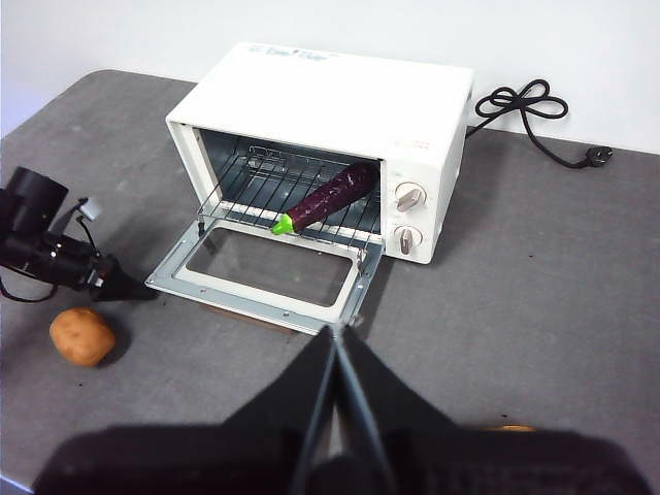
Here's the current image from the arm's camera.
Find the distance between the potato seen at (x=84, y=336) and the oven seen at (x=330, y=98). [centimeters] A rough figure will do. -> 43cm
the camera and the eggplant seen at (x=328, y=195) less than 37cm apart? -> No
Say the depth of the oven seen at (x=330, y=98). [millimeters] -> 603mm
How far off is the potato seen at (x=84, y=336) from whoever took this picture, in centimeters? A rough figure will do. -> 57cm
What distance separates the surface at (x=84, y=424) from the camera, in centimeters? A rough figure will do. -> 55cm
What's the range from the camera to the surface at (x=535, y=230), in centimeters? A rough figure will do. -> 70cm
